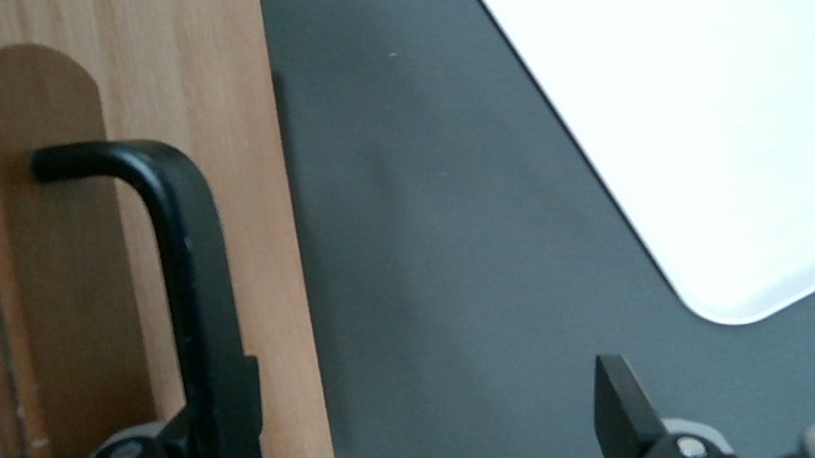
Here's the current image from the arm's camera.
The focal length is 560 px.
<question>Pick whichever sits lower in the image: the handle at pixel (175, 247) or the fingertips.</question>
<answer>In the image, the fingertips appear lower than the handle at pixel (175, 247).</answer>
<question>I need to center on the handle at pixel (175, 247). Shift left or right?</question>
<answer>From what I can see, left.</answer>
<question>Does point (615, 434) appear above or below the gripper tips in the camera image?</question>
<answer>In the camera image, point (615, 434) is below the gripper tips.</answer>
